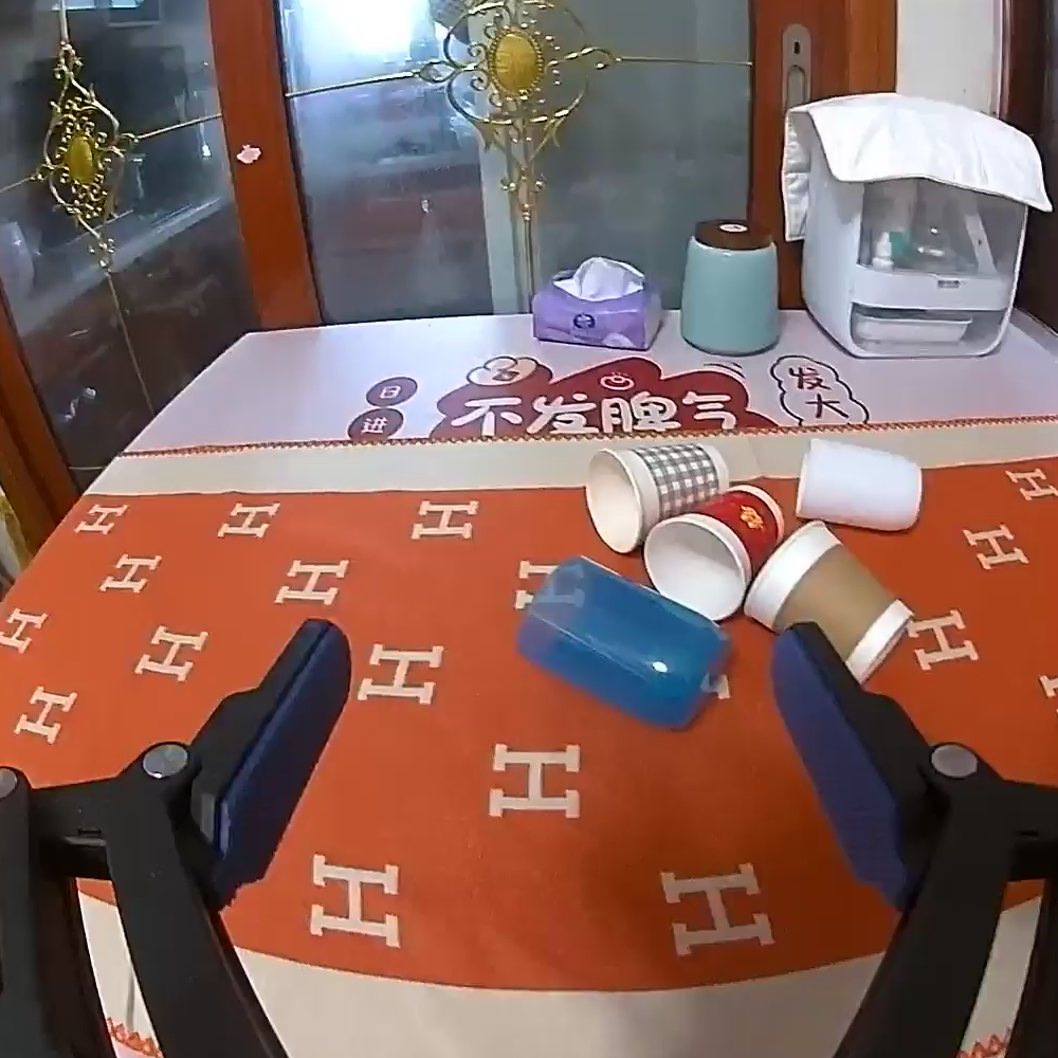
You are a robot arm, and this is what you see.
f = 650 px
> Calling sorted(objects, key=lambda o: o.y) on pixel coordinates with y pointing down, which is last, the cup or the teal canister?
the cup
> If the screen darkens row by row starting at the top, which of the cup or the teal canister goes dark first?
the teal canister
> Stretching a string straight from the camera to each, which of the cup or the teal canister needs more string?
the teal canister
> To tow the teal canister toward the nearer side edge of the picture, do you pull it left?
no
